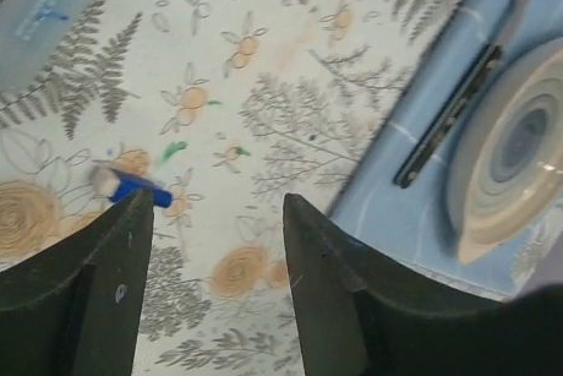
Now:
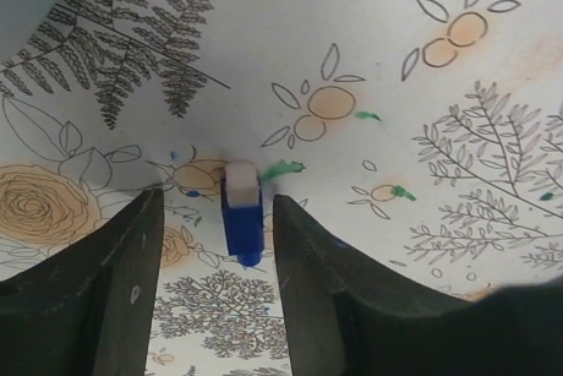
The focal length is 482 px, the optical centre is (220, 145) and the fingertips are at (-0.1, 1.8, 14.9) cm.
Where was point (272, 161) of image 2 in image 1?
[167, 144]
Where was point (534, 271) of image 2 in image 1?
[323, 193]
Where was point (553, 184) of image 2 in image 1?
[312, 128]
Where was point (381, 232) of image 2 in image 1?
[236, 183]
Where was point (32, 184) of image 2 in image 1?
[13, 198]
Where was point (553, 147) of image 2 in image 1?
[305, 105]
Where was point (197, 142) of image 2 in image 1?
[123, 139]
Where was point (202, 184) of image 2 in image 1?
[128, 170]
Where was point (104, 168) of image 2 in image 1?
[65, 172]
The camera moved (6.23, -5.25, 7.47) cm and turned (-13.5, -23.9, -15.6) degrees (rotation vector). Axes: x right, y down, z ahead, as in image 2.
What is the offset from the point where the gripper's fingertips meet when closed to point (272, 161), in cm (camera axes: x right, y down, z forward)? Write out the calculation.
Match in image 1: (167, 144)
Lens distortion: small
With the camera's turn undone = (167, 144) rotated by (13.5, 23.9, 15.6) degrees = (392, 39)
Shift in y = 39 - 161 = -122 px
Pixels from centre = 39 - 145 = -106 px
Depth = (focal length · move down - pixels from centre · move ahead) / shift = (482 · (-5.25) - (-106) · 7.47) / (-122) = (-2530.5 - (-791.82)) / (-122) = -1738.68 / (-122) = 14.3 cm
Right of the camera = (x - centre x) · depth / focal length = (272 - 220) · 14.3 / 482 = 1.5 cm
Down from the camera = (y - centre y) · depth / focal length = (161 - 145) · 14.3 / 482 = 0.5 cm
From the fingertips = (right, down, depth) - fingertips = (1.5, 0.5, 14.3) - (-0.1, 1.8, 14.9) = (1.6, -1.3, -0.6) cm
Between the fingers? maybe
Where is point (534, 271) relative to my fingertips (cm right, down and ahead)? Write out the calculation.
Match in image 1: (323, 193)
Lens distortion: small
With the camera's turn undone = (323, 193) rotated by (13.5, 23.9, 15.6) degrees = (562, 139)
Shift in y = 139 - 271 = -132 px
Pixels from centre = 139 - 145 = -6 px
Depth = (focal length · move down - pixels from centre · move ahead) / shift = (482 · (-5.25) - (-6) · 7.47) / (-132) = (-2530.5 - (-44.82)) / (-132) = -2485.68 / (-132) = 18.8 cm
Right of the camera ≈ 12.4 cm
Down from the camera ≈ 5.0 cm
From the fingertips = (right, down, depth) - fingertips = (12.4, 5.0, 18.8) - (-0.1, 1.8, 14.9) = (12.5, 3.2, 3.9) cm
Between the fingers? no
